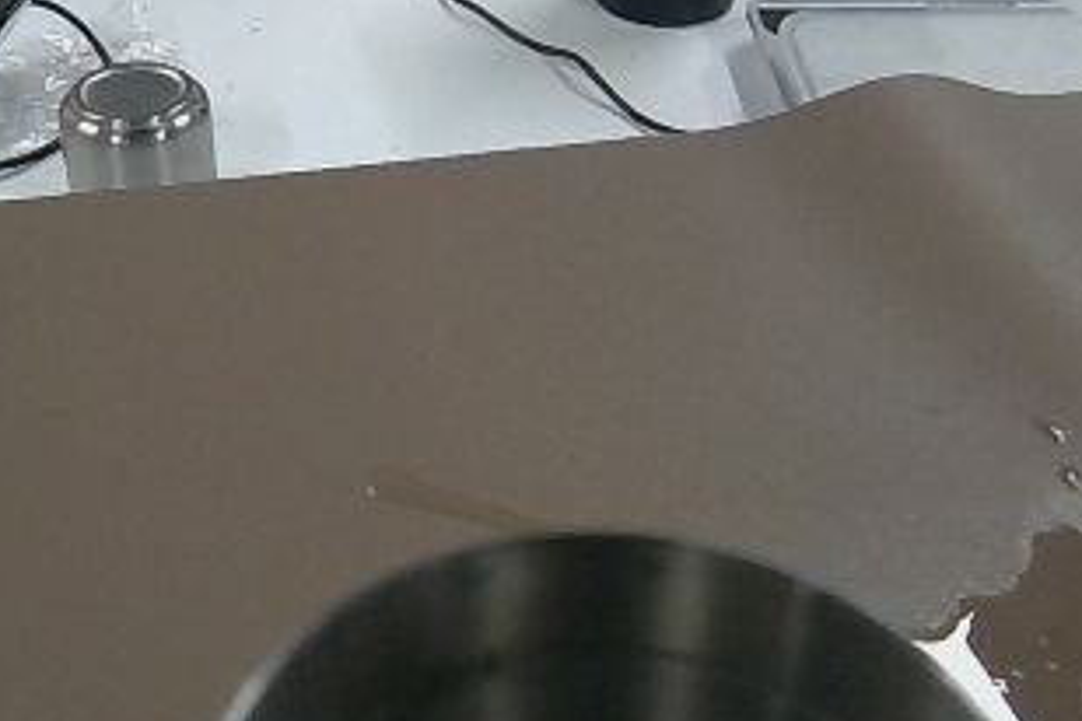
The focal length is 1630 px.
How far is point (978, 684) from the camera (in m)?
0.318
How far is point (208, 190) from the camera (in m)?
0.461
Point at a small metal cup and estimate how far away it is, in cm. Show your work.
Position in the image: (134, 120)
Opposite edges: (65, 131), (208, 118)
Size in the image = sqrt((208 - 65)^2 + (131 - 118)^2) = 144 px
Actual size: about 5.2 cm
Distance from the camera = focal length * actual size / size in the image = 1630 * 5.2 / 144 = 58.9 cm
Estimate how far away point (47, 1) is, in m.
0.726
